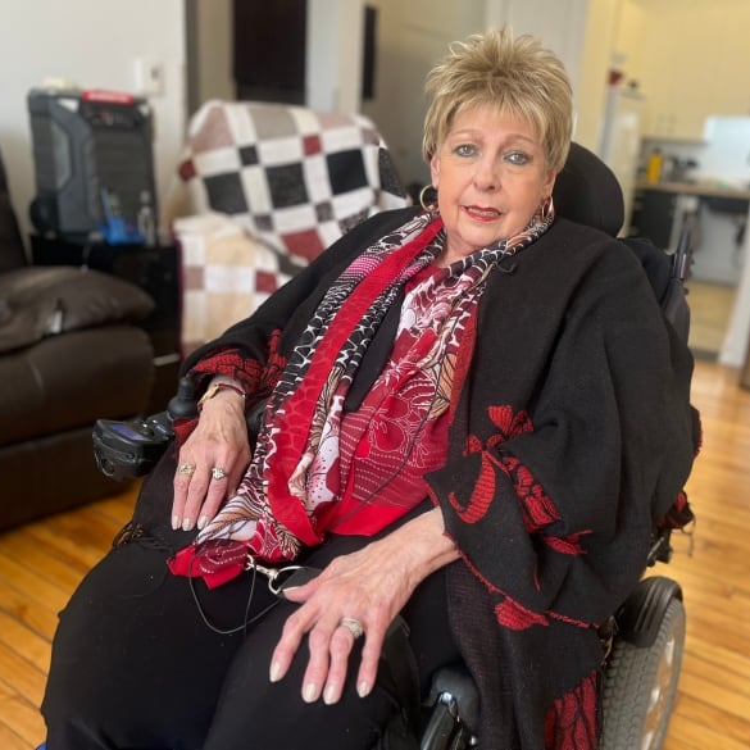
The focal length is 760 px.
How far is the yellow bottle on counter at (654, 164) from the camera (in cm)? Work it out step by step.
Edge pixels: (657, 149), (651, 183)
Actual size ≈ 32.1 cm
Size in pixels = √((657 - 651)² + (183 - 149)²) = 35 px
Distance = focal length × actual size / size in pixels = 760 × 32.1 / 35 = 697.0 cm
